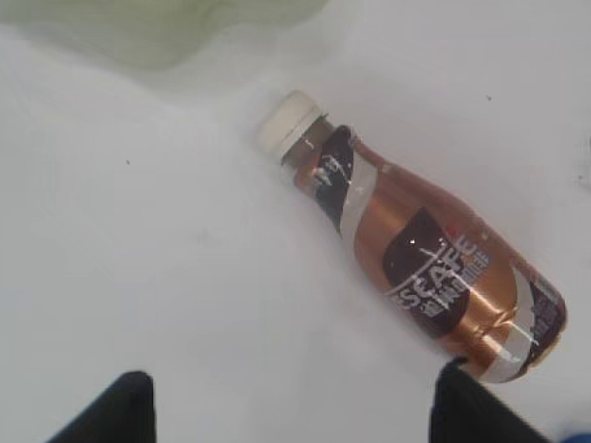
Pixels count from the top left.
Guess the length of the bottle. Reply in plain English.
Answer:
The physical length of the bottle comes to roughly 16.0cm.
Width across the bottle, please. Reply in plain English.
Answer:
The span of the bottle from edge to edge is 5.2cm.
